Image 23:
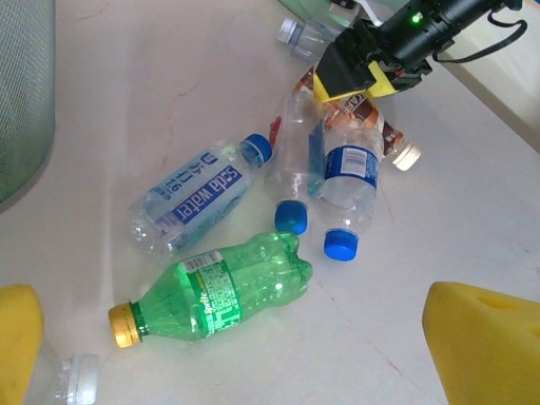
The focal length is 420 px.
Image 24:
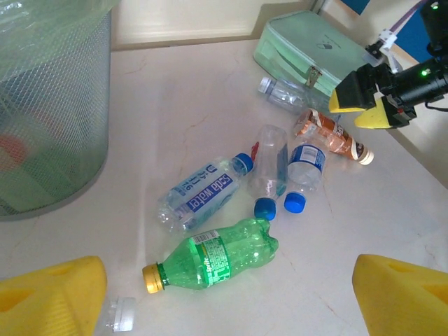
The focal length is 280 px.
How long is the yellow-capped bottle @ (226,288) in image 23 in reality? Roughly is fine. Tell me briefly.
Around 6 in long.
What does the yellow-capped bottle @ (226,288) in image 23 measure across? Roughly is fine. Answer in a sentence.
It measures about 2 in.
